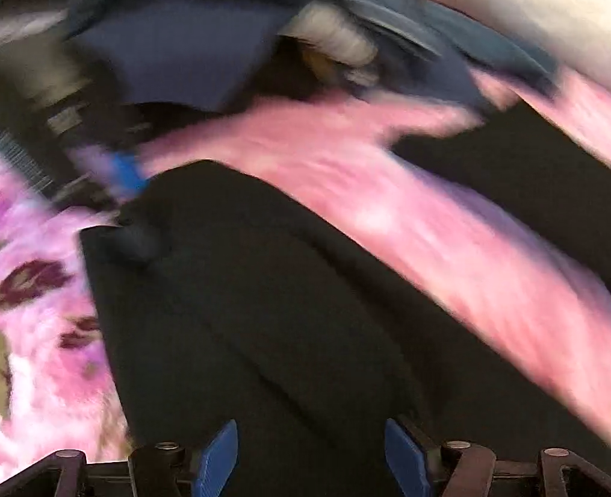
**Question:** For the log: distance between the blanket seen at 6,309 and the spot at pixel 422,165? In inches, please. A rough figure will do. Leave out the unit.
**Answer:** 12

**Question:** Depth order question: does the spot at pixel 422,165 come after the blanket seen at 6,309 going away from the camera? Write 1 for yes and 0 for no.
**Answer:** 1

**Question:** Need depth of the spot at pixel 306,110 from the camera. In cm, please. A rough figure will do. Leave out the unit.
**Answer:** 41

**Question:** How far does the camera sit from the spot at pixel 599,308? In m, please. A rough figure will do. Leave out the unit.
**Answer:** 0.24

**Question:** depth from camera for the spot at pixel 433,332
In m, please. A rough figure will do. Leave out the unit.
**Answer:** 0.22

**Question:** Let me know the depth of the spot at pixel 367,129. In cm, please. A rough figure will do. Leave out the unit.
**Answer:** 39

